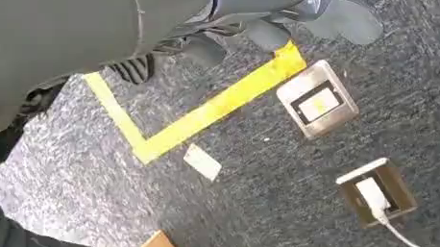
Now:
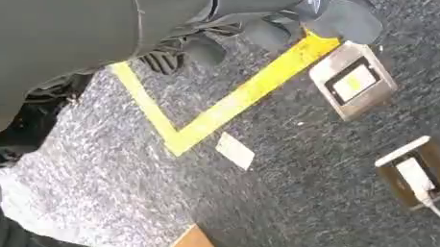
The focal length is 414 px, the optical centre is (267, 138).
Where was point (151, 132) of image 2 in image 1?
[119, 139]
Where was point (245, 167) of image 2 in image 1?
[211, 178]
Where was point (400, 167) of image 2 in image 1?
[359, 186]
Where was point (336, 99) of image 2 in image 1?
[301, 118]
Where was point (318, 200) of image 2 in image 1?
[281, 212]
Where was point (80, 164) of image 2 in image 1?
[45, 167]
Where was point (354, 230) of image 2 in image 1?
[314, 242]
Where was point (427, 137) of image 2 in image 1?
[385, 159]
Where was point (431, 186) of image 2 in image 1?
[387, 205]
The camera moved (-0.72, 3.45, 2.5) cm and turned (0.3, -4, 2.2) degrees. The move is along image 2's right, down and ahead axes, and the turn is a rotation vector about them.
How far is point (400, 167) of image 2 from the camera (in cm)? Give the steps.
In image 1: (359, 186)
Lens distortion: small
Corrected for the turn = (359, 186) rotated by (-0.3, 4, -2.2) degrees = (392, 185)
Disparity in y = 185 - 167 = 18 px
Pixels from centre = 185 - 138 = 47 px
Depth = (focal length * move down - pixels from centre * move ahead) / disparity = (414 * 3.45 - 47 * 2.5) / 18 = (1428.3 - 117.5) / 18 = 1310.8 / 18 = 72.8 cm
